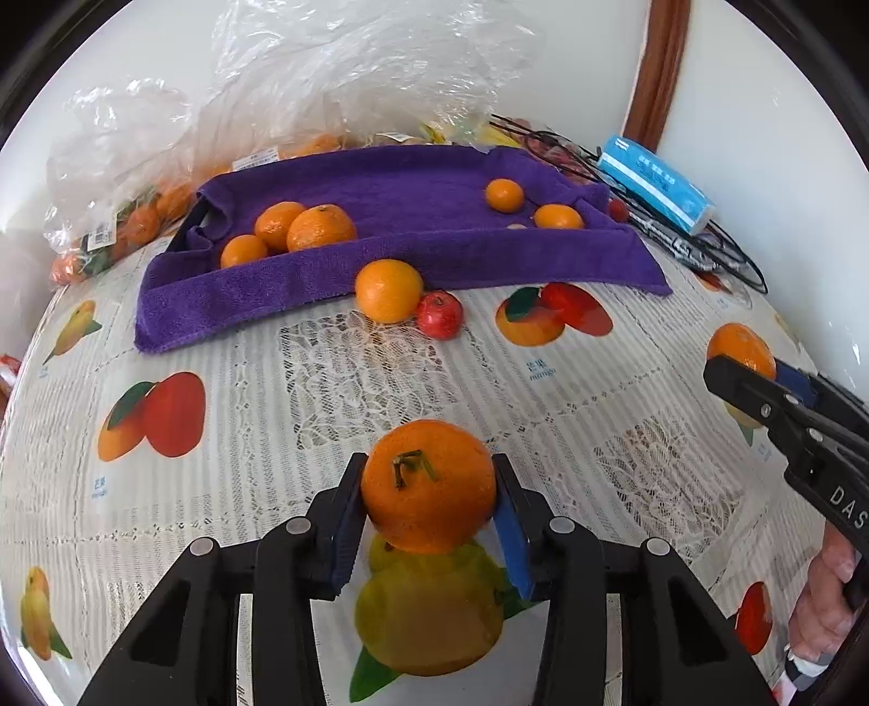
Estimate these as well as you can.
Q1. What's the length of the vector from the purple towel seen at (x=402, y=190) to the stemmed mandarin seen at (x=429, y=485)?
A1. 11.1 in

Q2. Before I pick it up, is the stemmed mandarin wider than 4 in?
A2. no

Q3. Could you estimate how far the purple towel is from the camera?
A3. 11.0 in

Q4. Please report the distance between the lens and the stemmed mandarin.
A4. 3.4 in

